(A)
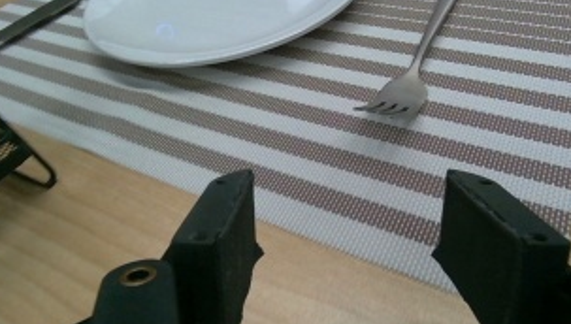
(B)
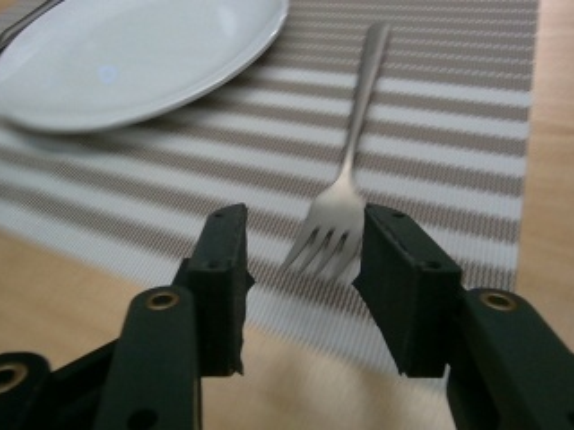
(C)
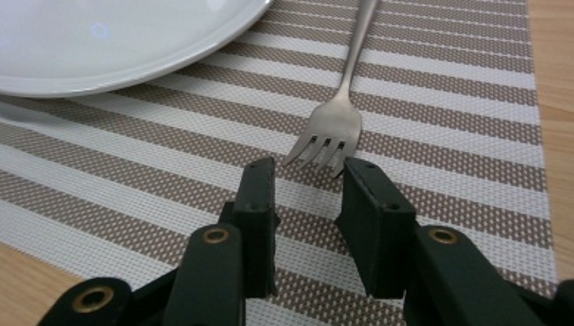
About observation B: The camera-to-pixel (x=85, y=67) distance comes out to 261mm.
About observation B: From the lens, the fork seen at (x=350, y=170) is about 176mm away.
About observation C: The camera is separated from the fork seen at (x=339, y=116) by 132mm.
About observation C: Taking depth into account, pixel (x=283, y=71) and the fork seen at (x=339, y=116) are 50mm apart.
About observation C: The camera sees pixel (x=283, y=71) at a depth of 165mm.
